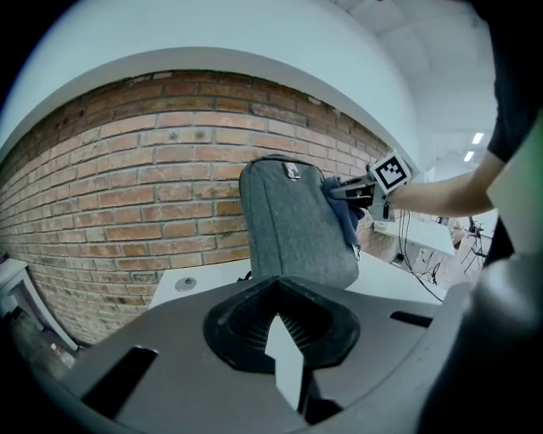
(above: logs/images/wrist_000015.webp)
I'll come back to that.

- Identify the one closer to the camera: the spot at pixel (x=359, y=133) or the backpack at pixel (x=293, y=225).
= backpack at pixel (x=293, y=225)
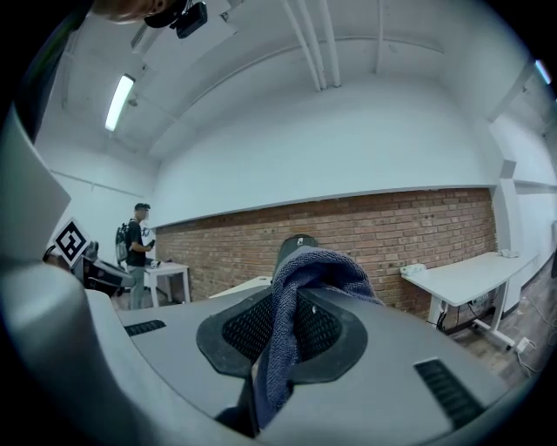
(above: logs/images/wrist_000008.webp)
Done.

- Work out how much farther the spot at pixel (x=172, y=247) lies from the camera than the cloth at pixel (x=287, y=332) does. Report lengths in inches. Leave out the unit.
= 72.5
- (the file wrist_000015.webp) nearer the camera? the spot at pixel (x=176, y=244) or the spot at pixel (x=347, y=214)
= spot at pixel (x=347, y=214)
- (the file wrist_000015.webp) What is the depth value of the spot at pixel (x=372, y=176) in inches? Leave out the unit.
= 9.4
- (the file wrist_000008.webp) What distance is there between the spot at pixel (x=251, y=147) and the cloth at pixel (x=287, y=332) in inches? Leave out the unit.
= 62.2
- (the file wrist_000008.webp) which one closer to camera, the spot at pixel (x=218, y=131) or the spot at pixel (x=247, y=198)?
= spot at pixel (x=247, y=198)
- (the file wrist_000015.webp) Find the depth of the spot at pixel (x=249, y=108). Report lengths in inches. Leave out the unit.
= 14.3
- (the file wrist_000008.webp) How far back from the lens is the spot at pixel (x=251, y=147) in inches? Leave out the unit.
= 51.9
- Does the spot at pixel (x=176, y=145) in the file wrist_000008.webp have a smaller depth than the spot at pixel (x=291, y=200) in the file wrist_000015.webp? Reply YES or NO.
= NO
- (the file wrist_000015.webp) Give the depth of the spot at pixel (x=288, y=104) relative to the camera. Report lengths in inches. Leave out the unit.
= 16.2
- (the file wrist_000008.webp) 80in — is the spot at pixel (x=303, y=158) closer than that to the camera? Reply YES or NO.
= YES
